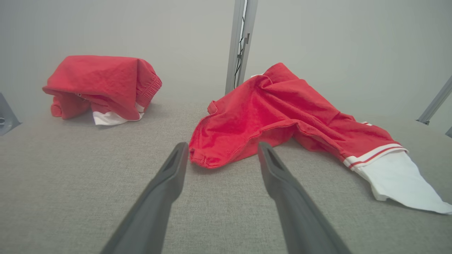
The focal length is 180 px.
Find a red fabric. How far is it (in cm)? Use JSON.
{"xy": [104, 83], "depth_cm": 25.3}
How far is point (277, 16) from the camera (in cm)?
58.3
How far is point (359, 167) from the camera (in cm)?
23.9
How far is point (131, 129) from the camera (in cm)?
28.9
